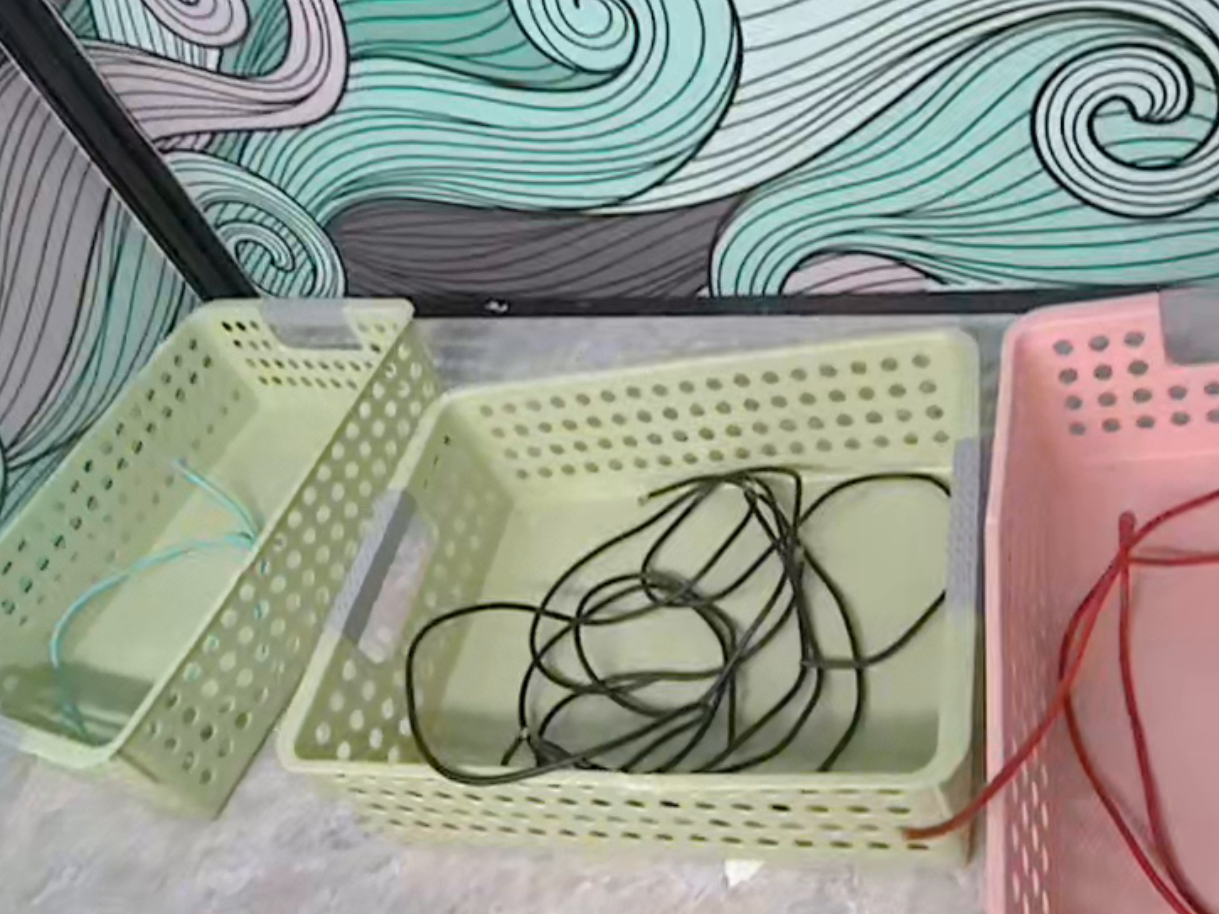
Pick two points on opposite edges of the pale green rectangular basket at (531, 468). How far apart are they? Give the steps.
Physical span ≈ 21.9 cm
Edge pixels: (627, 847), (636, 368)
Span in the image = √((636 - 627)² + (847 - 368)²) = 479 px
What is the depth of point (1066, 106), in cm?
58.3
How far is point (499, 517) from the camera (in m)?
0.647
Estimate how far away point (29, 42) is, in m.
0.791
